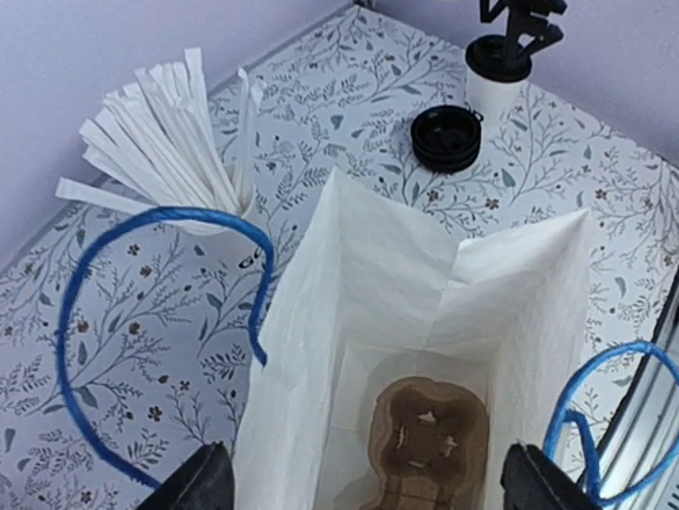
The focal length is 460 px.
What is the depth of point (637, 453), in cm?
39.3
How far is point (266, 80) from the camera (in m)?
0.698
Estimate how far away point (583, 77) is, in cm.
68.1
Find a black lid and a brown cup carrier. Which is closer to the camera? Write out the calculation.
Black lid: at (445, 133), depth ≈ 58.0 cm
Brown cup carrier: at (430, 426), depth ≈ 40.1 cm
Compare the depths: 40.1 < 58.0
Answer: brown cup carrier
